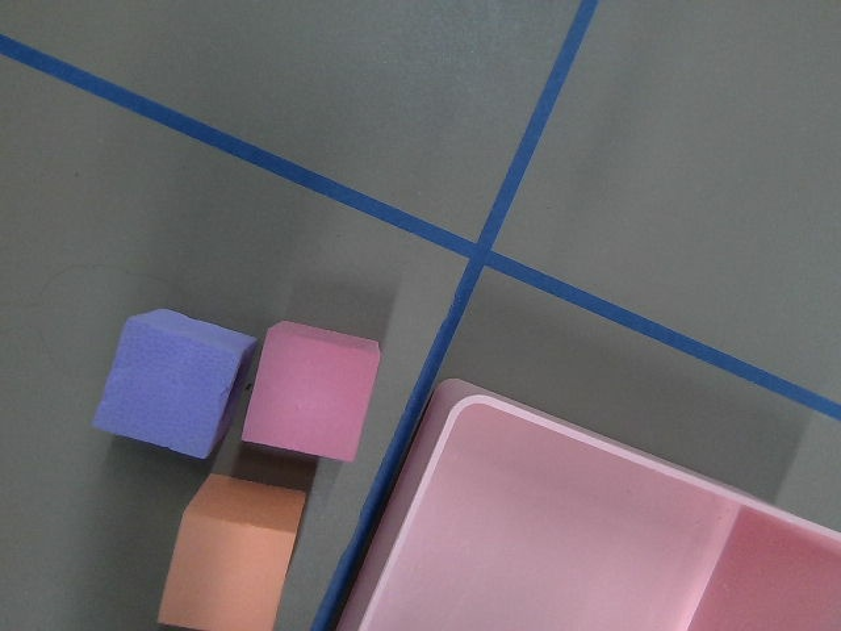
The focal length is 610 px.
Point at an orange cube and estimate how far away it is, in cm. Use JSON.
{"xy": [238, 531], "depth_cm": 31.6}
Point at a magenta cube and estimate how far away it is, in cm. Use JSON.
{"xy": [317, 373], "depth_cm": 31.4}
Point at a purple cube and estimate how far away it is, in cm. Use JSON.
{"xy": [174, 387], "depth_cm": 30.6}
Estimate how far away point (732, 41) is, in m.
0.381
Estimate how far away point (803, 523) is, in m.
0.300
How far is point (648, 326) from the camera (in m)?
0.391
